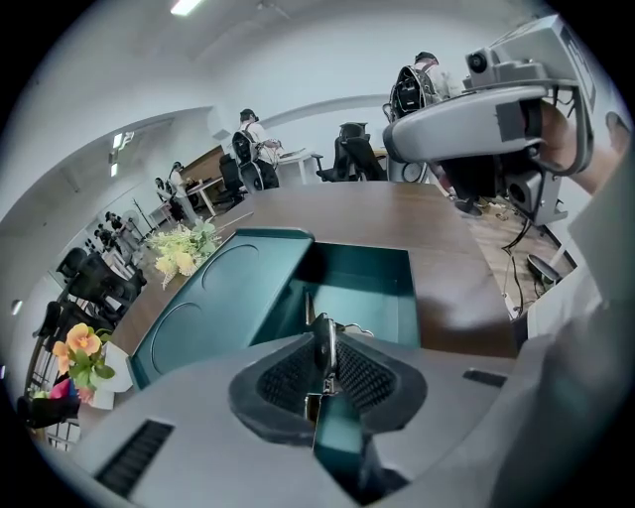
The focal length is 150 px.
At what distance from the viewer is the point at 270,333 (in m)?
0.126

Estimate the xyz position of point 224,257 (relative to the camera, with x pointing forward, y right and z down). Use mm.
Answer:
(190, -135, 1)

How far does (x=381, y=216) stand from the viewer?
32.8 cm

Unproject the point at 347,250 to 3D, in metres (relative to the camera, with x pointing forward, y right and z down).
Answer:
(0.184, 0.034, -0.007)

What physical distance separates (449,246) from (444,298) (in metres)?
0.118

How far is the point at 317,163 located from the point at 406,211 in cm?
190.7

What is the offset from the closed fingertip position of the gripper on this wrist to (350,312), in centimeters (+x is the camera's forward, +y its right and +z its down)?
(6.6, 2.9, 1.5)

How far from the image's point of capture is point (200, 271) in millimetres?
176

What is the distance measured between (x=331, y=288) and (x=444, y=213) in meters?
0.331

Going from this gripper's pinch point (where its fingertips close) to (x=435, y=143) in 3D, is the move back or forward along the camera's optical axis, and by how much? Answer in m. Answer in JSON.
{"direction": "back", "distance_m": 0.057}

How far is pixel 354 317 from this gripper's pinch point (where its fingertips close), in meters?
0.071

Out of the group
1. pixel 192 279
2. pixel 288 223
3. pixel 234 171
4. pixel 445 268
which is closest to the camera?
pixel 192 279

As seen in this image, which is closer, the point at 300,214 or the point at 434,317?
the point at 434,317

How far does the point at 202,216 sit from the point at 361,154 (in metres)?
3.900

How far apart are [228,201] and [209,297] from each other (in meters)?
3.855

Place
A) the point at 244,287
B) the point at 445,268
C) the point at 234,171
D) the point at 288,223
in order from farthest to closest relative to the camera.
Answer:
the point at 234,171
the point at 288,223
the point at 445,268
the point at 244,287

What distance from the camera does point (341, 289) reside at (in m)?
0.201

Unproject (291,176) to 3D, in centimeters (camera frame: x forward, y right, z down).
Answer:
(255.8, -54.0, -149.7)

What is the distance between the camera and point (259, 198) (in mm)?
619

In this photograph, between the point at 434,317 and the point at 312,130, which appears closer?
the point at 434,317

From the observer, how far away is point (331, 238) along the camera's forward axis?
297 millimetres

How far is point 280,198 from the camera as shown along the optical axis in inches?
21.60

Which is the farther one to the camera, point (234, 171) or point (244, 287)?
point (234, 171)

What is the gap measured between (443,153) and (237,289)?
0.639 ft

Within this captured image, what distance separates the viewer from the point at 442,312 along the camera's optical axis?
148 millimetres

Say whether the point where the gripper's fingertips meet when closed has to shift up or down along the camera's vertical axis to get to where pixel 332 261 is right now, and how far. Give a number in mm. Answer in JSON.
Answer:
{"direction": "up", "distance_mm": 47}

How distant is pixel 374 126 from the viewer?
65.48 inches
